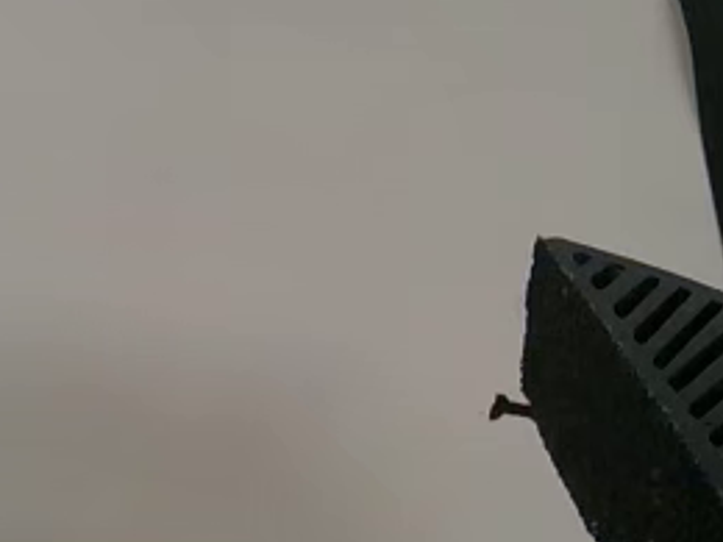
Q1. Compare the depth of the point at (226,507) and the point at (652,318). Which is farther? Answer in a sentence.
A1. As for the point at (226,507) and the point at (652,318), the farther away is the point at (226,507).

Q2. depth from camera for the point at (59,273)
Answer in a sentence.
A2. The point at (59,273) lies at roughly 34.3 cm from the camera.

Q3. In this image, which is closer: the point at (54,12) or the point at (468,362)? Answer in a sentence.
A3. Comparing how far the point at (54,12) and the point at (468,362) are from the camera, the nearer is the point at (468,362).

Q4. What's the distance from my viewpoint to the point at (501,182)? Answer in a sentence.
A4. Looking through the camera, the point at (501,182) is about 38.6 cm away.

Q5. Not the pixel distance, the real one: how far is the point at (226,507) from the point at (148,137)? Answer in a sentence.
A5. A straight line from the point at (226,507) to the point at (148,137) would be 15.4 cm long.

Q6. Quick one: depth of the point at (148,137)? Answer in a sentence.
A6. The distance between the lens and the point at (148,137) is 38.9 cm.

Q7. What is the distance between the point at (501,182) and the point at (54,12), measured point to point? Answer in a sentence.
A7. Measured point to point, the point at (501,182) and the point at (54,12) are 19.6 cm apart.

